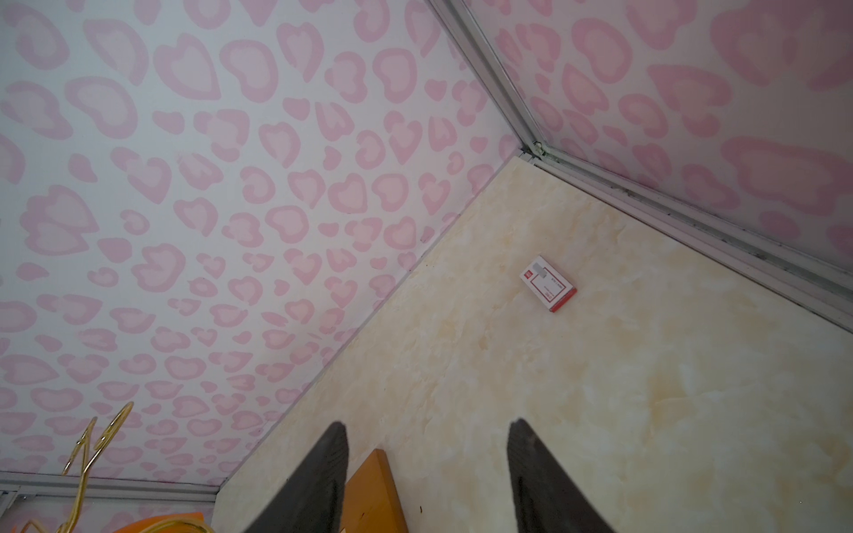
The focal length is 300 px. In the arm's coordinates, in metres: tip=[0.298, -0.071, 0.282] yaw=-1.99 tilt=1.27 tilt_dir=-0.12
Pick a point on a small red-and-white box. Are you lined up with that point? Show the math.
Small red-and-white box: at (549, 285)
Where the gripper would land if lowered straight down: (653, 498)
Gap right in the image ≈ -0.025 m
Gap up in the image ≈ 0.209 m
Image right, in the arm's axes = (cos(yaw), sin(yaw)) = (cos(-1.99), sin(-1.99)) = (-0.407, -0.913)
Image up, in the arm's axes = (-sin(yaw), cos(yaw)) = (0.913, -0.407)
Move = gap right × image right + gap up × image up = -0.025 × (-0.407, -0.913) + 0.209 × (0.913, -0.407) = (0.201, -0.062) m
New position = tip + move = (0.298, -0.071) + (0.201, -0.062) = (0.499, -0.133) m
Length of the move = √(0.201² + (-0.062)²) = 0.210 m
Lined up (within 0.02 m)? 0.210 ≥ 0.02, so no
